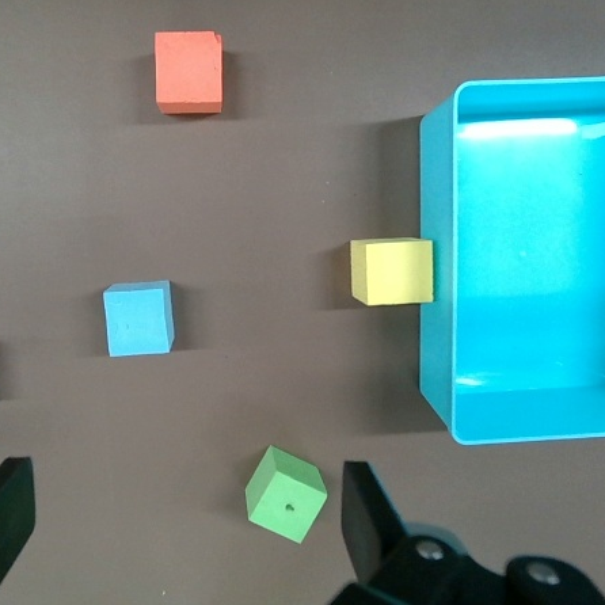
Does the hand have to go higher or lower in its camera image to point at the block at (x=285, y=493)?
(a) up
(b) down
(b)
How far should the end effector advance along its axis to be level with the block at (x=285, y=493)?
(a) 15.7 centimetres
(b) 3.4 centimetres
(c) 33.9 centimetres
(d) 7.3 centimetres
(c)
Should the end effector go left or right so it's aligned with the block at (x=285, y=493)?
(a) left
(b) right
(b)
